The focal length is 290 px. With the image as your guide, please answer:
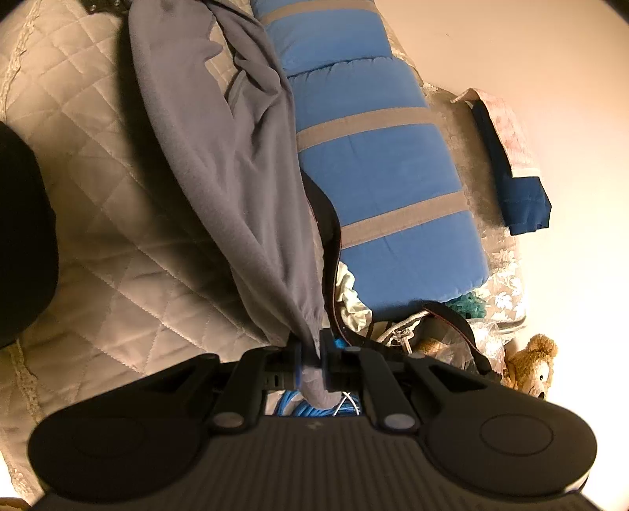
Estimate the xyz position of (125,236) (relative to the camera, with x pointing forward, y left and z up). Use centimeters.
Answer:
(19.1, 14.4, 2.2)

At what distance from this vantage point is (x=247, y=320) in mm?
303

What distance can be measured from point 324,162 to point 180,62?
356mm

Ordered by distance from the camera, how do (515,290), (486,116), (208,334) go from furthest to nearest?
(515,290)
(486,116)
(208,334)

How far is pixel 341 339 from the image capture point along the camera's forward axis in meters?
0.489

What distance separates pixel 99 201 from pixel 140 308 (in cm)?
8.8

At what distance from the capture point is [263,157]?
1.318 ft

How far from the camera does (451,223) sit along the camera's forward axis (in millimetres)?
545

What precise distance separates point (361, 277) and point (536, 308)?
56.9cm

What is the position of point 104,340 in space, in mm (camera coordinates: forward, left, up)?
(156, 141, -52)

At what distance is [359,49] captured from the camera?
571mm

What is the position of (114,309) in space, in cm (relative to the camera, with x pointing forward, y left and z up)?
(16.9, 14.0, -3.2)

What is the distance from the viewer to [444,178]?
0.549 metres

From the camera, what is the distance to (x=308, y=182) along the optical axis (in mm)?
524

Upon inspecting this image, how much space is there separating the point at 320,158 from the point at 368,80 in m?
0.224

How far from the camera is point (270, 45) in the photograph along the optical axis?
44.0 centimetres

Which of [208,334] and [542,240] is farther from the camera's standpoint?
[542,240]

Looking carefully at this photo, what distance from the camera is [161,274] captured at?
8.54 inches

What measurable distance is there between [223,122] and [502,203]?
0.616m

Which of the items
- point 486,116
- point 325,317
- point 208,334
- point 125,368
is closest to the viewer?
point 125,368

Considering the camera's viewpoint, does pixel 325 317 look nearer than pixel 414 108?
Yes

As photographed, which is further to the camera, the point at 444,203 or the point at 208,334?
the point at 444,203

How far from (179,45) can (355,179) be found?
1.313ft
